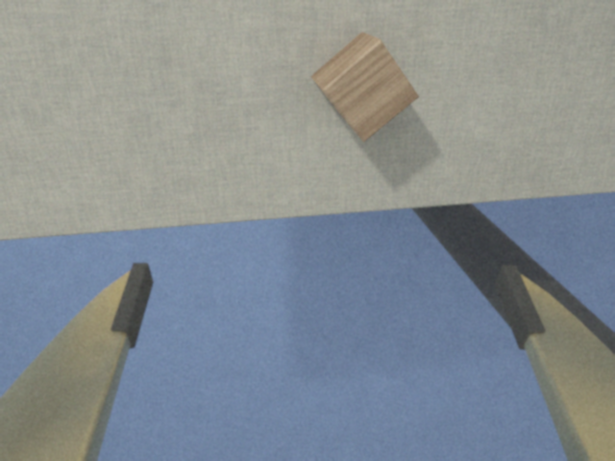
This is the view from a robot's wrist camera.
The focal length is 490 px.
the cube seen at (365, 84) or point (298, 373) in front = cube seen at (365, 84)
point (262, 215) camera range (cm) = 37.3
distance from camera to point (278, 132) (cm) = 34.5
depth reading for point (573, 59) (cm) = 35.6
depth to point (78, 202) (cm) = 34.5
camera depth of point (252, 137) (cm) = 34.4
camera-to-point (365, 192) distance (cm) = 37.8
